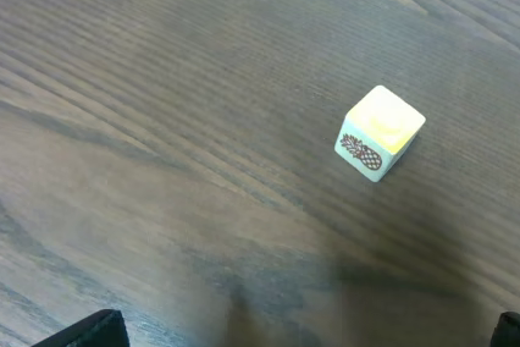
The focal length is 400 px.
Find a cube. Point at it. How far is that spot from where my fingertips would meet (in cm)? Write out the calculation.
Where the fingertips would meet: pixel (301, 332), depth ≈ 9.5 cm
Cube: pixel (382, 124), depth ≈ 18.4 cm
Forward = object depth - fingertip depth = 18.4 - 9.5 = 8.9 cm
Right of the fingertips ≈ 3.6 cm
Down from the fingertips ≈ -6.5 cm
Distance = sqrt(forward^2 + right^2 + down^2) = sqrt(8.9^2 + 3.6^2 + (-6.5)^2) = 11.6 cm
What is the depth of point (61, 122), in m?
0.196
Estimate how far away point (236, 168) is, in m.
0.199
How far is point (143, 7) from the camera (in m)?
0.236
